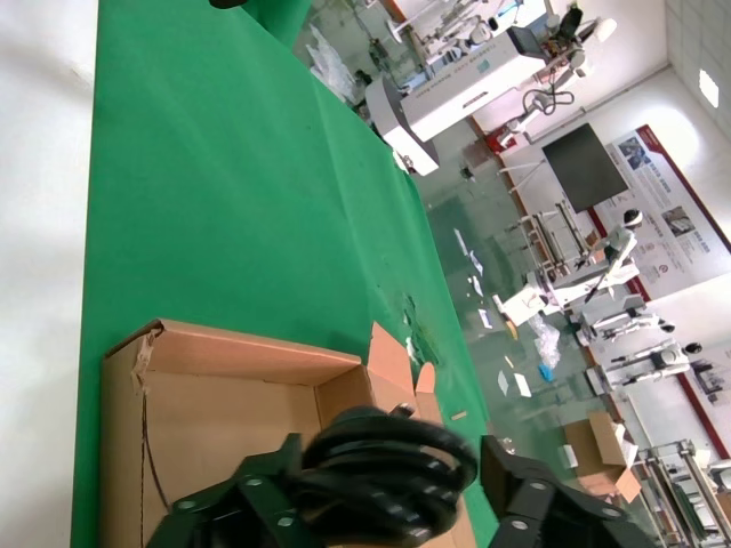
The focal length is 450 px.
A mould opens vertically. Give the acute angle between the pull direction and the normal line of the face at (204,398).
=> 4 deg.
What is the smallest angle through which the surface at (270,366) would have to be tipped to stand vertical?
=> 5 deg.
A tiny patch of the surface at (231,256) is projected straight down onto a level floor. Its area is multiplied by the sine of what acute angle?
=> 90 deg.
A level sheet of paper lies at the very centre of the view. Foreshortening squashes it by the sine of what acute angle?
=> 25 deg.
